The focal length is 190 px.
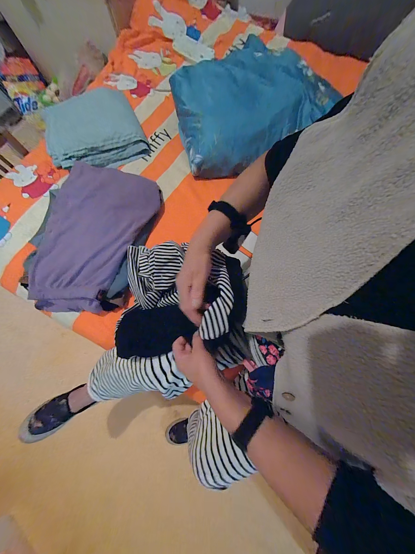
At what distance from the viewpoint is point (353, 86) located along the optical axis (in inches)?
32.38

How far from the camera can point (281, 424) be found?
0.28 m

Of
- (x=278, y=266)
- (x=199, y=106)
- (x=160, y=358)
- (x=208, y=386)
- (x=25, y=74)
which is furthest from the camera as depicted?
(x=25, y=74)

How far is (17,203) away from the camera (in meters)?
0.63

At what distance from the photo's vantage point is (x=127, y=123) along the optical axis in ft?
2.24

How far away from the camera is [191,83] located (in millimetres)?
625

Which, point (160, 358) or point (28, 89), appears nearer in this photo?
point (160, 358)

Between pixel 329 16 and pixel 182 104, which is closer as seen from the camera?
pixel 182 104

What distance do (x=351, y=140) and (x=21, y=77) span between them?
2.30 meters

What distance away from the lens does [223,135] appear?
1.925 feet

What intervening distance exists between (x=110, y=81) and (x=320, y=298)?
1227mm

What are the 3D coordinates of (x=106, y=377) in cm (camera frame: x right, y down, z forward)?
(-27.9, 27.8, 51.8)

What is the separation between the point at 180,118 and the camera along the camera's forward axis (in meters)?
0.66

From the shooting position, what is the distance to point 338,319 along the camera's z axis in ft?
0.60

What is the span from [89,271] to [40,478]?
1.08 m

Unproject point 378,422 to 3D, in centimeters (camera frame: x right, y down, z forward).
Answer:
(13.0, 11.1, 14.4)

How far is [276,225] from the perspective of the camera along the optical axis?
0.24m

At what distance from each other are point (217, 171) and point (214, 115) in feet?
0.50

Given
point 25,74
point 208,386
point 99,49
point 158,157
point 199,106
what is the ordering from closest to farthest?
point 208,386
point 199,106
point 158,157
point 99,49
point 25,74

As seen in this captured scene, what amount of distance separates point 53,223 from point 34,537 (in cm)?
122.9

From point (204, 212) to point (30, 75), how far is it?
186.9 cm

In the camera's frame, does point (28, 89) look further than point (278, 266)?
Yes

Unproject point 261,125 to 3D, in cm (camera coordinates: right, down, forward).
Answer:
(16.6, -46.5, 57.7)
